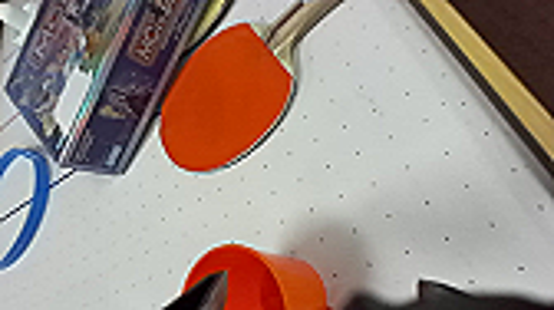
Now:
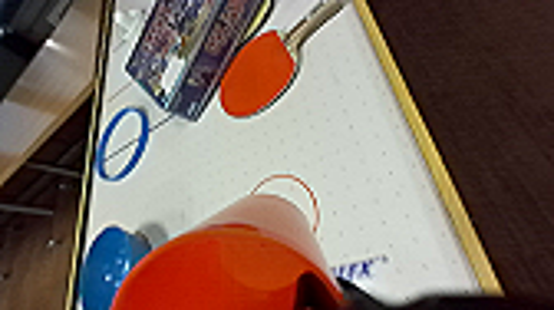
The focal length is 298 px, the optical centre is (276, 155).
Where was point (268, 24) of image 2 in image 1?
[233, 16]
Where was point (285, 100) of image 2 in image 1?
[279, 141]
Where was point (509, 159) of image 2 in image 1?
hidden
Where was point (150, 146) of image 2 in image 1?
[50, 213]
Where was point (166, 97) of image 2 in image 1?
[63, 139]
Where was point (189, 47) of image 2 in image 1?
[99, 53]
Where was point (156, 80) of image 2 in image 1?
[48, 111]
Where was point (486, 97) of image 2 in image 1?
hidden
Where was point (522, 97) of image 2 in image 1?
hidden
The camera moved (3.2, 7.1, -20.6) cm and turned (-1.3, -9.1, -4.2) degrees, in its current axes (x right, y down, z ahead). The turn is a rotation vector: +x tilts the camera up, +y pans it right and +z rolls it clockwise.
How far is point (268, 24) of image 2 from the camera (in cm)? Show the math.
Same point in image 1: (233, 16)
Lens distortion: small
With the camera's turn undone = (233, 16) rotated by (1.3, 9.1, 4.2) degrees = (291, 8)
Shift in x = 291 - 268 = 23 px
Pixels from centre = 291 - 276 = 15 px
Depth = (focal length * move right - pixels from centre * move ahead) / shift = (298 * 3.2 - 15 * (-20.6)) / 23 = (953.6 - (-309)) / 23 = 1262.6 / 23 = 54.9 cm
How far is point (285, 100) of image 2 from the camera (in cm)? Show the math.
Same point in image 1: (279, 141)
Lens distortion: small
With the camera's turn undone = (279, 141) rotated by (1.3, 9.1, 4.2) degrees = (328, 136)
Shift in x = 328 - 285 = 43 px
Pixels from centre = 328 - 276 = 52 px
Depth = (focal length * move right - pixels from centre * move ahead) / shift = (298 * 3.2 - 52 * (-20.6)) / 43 = (953.6 - (-1071.2)) / 43 = 2024.8 / 43 = 47.1 cm
